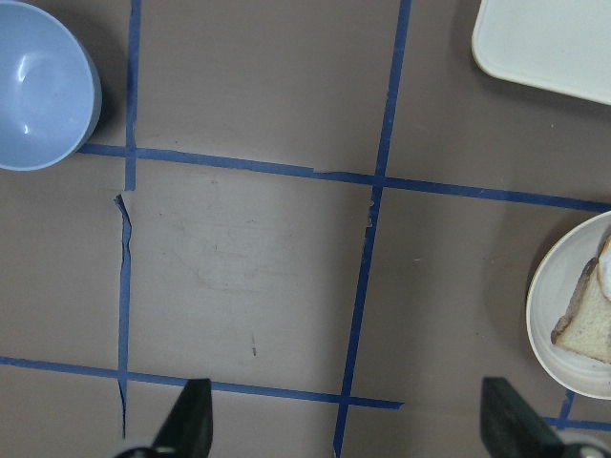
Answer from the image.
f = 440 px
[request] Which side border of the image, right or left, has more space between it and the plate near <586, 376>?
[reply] left
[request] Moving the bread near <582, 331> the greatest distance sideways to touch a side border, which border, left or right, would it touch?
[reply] left
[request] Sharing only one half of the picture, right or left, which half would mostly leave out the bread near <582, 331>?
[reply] left
